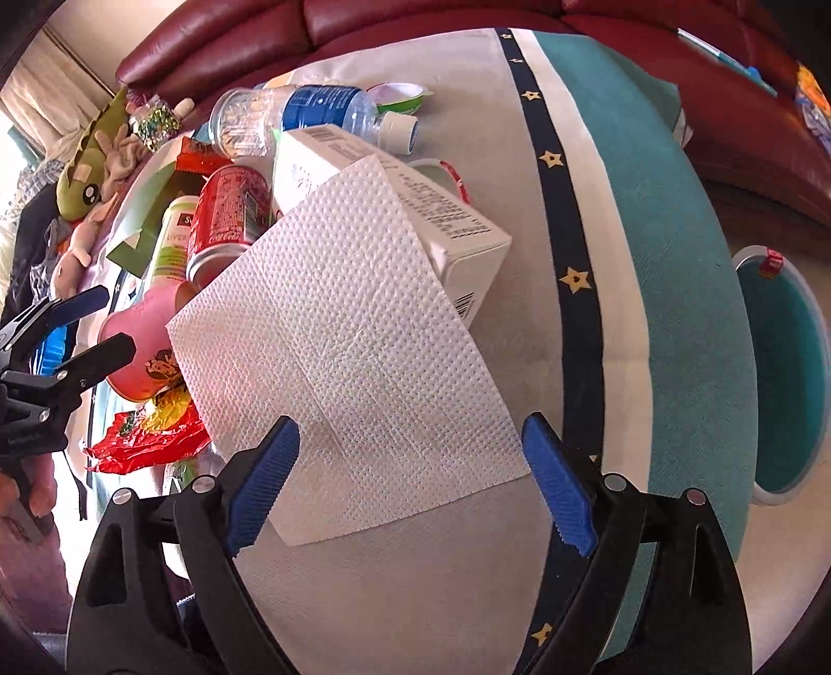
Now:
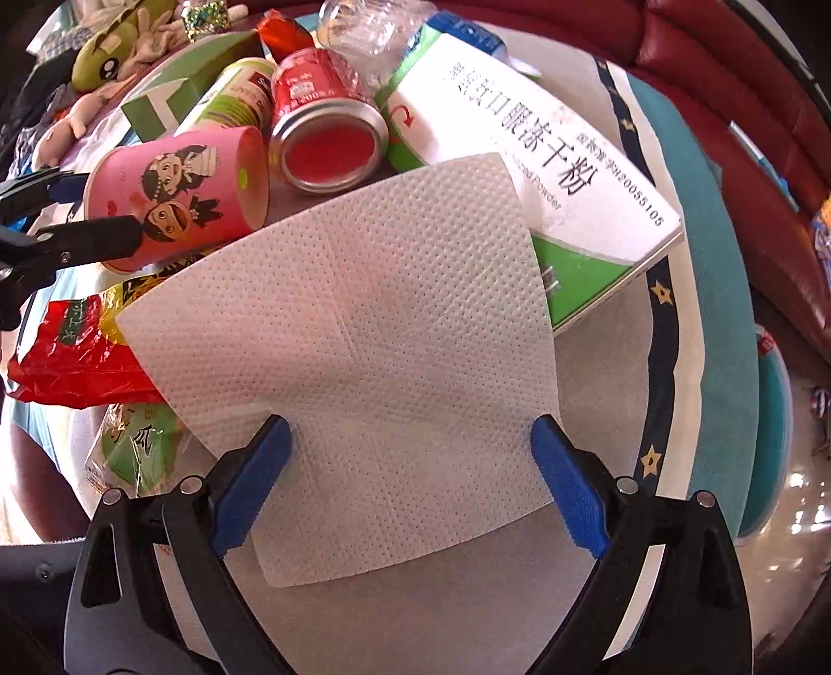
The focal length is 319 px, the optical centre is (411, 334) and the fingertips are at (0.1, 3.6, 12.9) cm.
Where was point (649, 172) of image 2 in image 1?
[558, 140]
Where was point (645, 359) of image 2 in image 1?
[559, 359]
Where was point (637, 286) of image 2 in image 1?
[540, 286]
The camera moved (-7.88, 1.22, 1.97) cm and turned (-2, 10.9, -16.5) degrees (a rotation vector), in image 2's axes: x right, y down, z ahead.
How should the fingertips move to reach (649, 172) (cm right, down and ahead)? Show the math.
Same point in image 1: (558, 140)
Lens distortion: too large to triangulate
Estimated depth ≈ 16.8 cm
Right of the camera ≈ 18.1 cm
Down from the camera ≈ -12.3 cm
From the fingertips = (right, down, depth) - fingertips = (18.1, -12.3, 16.8) - (0.1, 3.6, 12.9) = (18.0, -15.9, 3.9) cm
If I closed now, would that point be between the fingertips? no
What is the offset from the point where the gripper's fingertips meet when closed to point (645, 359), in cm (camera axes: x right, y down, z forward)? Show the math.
Same point in image 1: (559, 359)
Lens distortion: too large to triangulate
Estimated depth ≈ 12.4 cm
Right of the camera ≈ 11.4 cm
Down from the camera ≈ 1.2 cm
From the fingertips = (right, down, depth) - fingertips = (11.4, 1.2, 12.4) - (0.1, 3.6, 12.9) = (11.3, -2.4, -0.5) cm
If I closed now, would that point be between the fingertips? no
